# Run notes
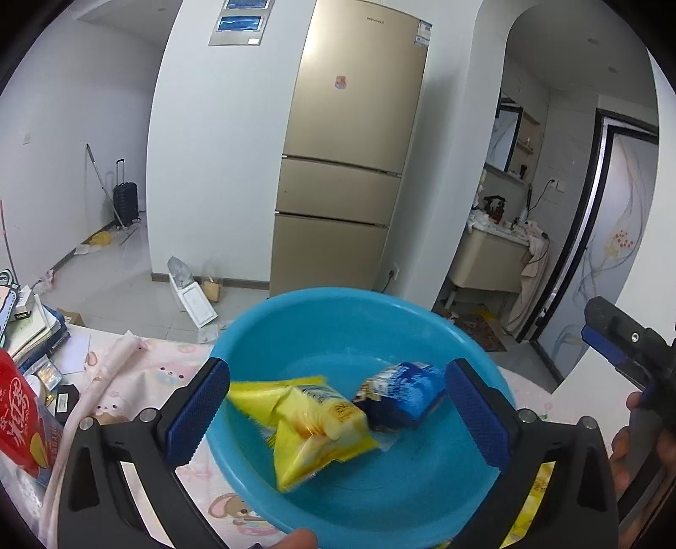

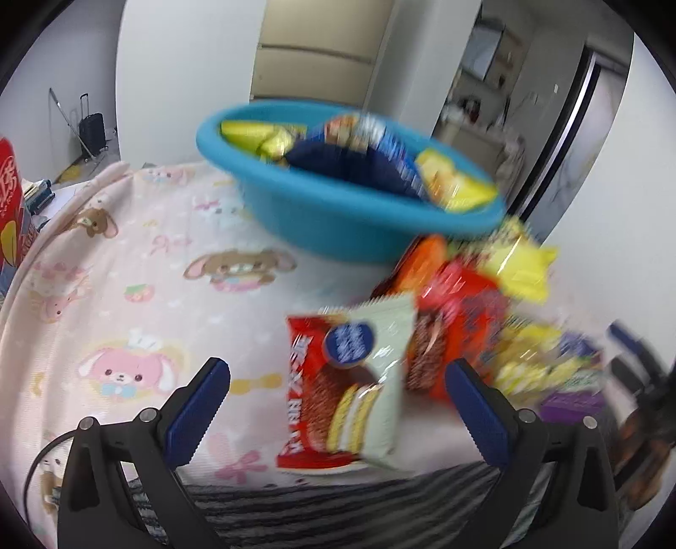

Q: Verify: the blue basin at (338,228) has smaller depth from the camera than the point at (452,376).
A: nope
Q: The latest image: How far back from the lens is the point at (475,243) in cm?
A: 19.5 centimeters
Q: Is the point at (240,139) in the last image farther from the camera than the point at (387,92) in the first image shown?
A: nope
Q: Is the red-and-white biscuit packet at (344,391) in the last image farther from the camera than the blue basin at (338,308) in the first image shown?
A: nope
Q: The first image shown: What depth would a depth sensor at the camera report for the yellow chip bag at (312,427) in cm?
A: 19.5 centimeters
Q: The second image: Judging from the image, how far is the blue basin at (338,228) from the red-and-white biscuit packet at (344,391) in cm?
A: 12.0 centimeters
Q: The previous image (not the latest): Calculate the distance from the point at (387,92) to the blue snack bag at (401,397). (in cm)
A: 111.2 centimeters
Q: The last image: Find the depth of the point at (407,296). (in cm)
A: 12.8 centimeters
